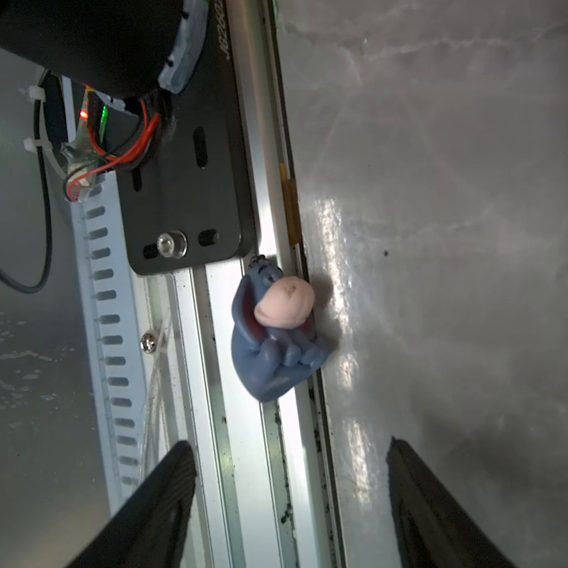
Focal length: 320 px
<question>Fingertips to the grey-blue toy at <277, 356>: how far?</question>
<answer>29 mm</answer>
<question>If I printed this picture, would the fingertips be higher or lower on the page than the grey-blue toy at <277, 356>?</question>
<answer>lower</answer>
